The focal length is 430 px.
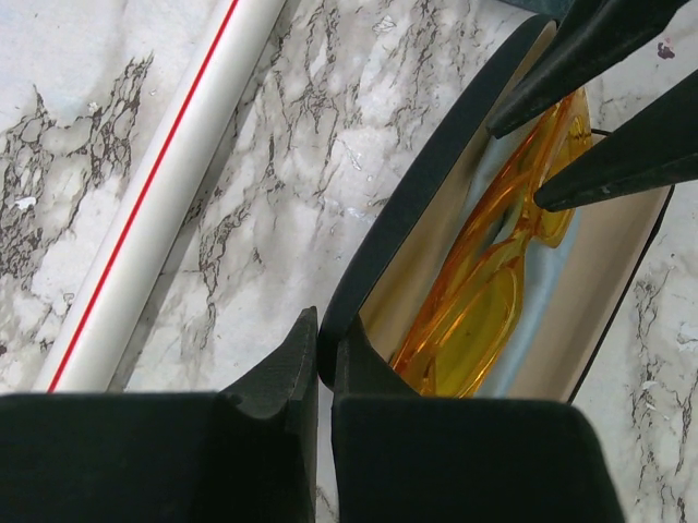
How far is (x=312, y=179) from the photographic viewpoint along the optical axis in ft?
0.663

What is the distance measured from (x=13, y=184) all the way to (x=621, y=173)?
0.247m

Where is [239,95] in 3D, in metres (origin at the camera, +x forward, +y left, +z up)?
(0.194, 0.052, 0.078)

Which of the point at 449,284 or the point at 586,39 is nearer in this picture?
the point at 586,39

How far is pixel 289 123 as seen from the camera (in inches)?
8.08

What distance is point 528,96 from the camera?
0.109 meters

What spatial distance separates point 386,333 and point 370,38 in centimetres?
15.3

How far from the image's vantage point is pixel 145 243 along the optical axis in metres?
0.173

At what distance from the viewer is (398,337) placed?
0.491 feet

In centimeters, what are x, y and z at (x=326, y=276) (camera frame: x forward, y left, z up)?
(19.7, 1.2, -0.4)

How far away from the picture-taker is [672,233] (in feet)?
0.659

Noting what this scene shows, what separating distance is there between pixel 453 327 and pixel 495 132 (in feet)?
0.226

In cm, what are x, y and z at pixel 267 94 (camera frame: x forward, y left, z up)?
(20.7, 4.1, 8.4)

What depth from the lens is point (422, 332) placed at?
0.504ft

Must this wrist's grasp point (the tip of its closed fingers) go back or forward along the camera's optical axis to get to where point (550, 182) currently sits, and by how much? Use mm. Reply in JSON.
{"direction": "back", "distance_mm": 21}

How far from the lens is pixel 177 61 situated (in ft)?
0.684

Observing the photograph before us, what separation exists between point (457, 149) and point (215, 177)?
0.123 m

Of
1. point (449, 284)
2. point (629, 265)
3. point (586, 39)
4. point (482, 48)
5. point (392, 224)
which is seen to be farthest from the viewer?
point (482, 48)

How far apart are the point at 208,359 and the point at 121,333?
1.47 inches

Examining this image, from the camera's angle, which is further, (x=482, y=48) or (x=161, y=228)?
(x=482, y=48)

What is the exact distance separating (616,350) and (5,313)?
0.917 ft

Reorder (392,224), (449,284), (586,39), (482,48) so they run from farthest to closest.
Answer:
(482,48) → (449,284) → (392,224) → (586,39)

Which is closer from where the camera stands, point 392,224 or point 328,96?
point 392,224

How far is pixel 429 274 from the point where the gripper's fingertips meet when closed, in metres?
0.038

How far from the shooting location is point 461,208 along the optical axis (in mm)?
155

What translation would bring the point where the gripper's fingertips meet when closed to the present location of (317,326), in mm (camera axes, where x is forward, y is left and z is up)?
(-21, 4, 1)

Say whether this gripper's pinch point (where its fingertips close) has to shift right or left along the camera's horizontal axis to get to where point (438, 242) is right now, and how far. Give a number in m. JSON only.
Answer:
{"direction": "right", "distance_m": 0.037}
